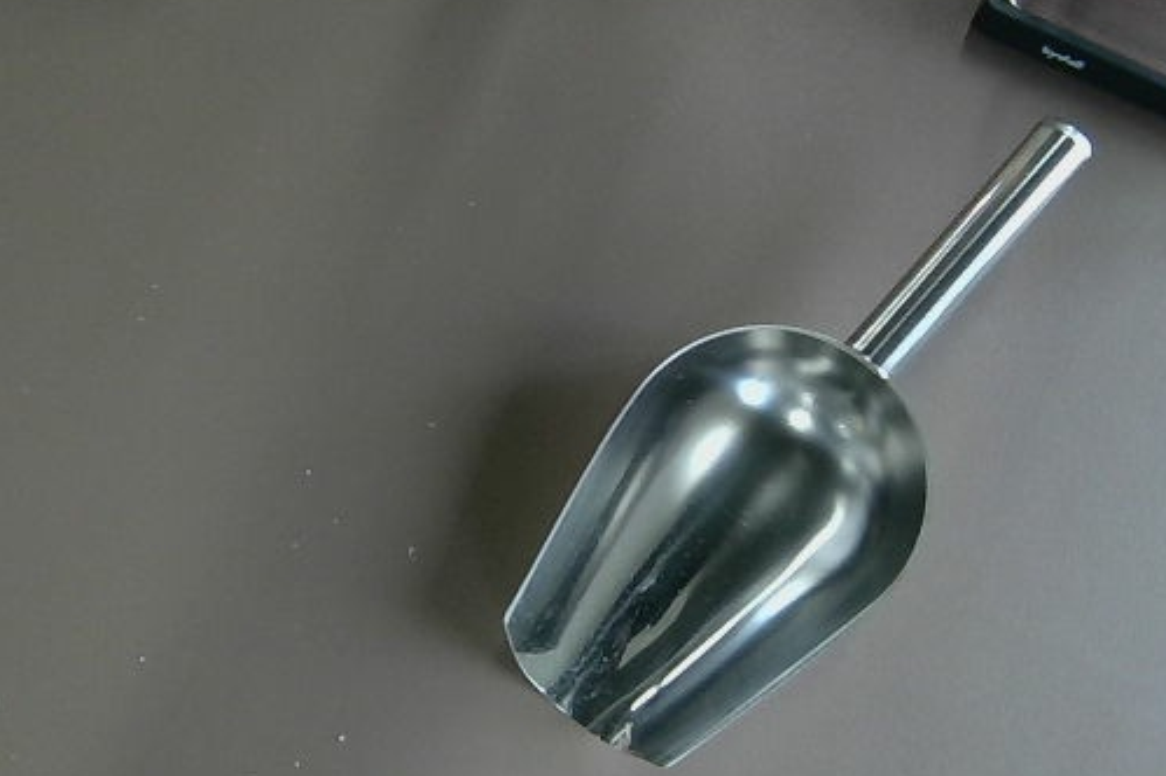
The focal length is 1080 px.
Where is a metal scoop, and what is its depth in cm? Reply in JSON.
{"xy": [748, 501], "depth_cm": 34.6}
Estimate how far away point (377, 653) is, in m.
0.355
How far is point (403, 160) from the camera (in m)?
0.375
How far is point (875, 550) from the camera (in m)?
0.331
